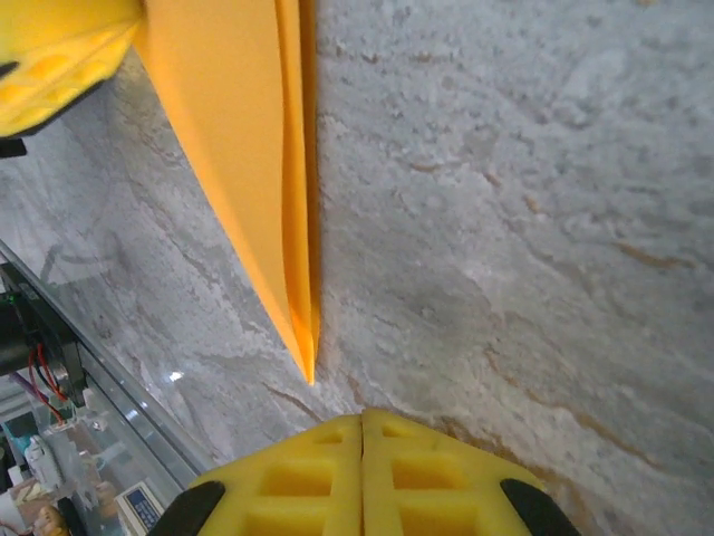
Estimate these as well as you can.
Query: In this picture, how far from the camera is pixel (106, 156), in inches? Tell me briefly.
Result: Pixel (106, 156) has a depth from the camera of 6.8 in.
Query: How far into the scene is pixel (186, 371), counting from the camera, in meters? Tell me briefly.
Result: In camera coordinates, pixel (186, 371) has a depth of 0.178 m.
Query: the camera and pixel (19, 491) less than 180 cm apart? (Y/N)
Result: Y.
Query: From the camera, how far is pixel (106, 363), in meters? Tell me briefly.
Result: Relative to the camera, pixel (106, 363) sits at a depth of 0.273 m.
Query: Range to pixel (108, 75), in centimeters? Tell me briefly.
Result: In this image, the depth of pixel (108, 75) is roughly 13.9 cm.
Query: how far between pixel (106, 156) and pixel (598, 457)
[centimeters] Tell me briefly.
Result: In the real scene, pixel (106, 156) and pixel (598, 457) are separated by 18.8 cm, point to point.
